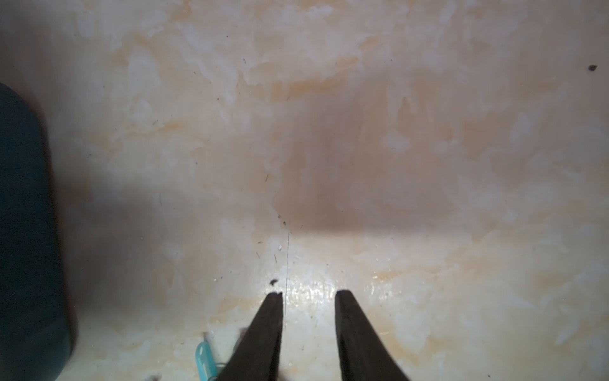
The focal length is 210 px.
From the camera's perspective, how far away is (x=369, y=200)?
0.482 ft

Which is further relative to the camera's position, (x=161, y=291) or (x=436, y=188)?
(x=161, y=291)

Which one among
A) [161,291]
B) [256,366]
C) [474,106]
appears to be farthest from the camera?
[161,291]

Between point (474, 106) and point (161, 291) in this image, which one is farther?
point (161, 291)

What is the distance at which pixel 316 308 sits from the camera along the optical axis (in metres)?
0.15

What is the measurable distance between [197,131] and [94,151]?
8.2 cm

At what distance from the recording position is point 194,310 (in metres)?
0.16

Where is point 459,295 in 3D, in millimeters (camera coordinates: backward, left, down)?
(-146, -106, 68)

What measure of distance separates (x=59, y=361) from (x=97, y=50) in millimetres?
217

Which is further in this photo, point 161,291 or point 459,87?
point 161,291

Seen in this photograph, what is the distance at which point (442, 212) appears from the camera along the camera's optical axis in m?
0.14

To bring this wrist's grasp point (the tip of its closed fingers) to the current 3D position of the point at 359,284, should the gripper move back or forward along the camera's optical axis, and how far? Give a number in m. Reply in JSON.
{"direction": "forward", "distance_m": 0.056}

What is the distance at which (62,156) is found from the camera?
16.2 cm

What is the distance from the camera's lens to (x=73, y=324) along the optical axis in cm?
17.1

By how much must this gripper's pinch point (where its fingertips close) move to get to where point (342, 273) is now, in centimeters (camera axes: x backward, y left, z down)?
(-5.7, -2.2, 0.5)

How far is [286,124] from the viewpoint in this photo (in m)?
0.15

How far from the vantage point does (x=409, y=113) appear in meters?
0.14

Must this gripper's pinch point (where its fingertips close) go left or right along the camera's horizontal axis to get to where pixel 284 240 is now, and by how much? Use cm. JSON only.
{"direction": "left", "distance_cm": 1.9}

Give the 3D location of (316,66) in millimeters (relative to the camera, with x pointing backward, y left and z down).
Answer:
(-145, -8, -77)

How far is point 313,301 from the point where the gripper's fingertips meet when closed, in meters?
0.07

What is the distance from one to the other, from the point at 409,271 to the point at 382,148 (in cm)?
8.1

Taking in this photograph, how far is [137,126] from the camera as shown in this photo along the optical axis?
6.16 inches

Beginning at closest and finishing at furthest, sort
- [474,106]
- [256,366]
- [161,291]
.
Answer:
[256,366], [474,106], [161,291]

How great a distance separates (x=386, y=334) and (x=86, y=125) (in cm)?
26.3

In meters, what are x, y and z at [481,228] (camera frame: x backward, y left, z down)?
(-0.142, -0.118, 0.024)

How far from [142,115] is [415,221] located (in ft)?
0.68

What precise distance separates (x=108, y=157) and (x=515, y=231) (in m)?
0.29
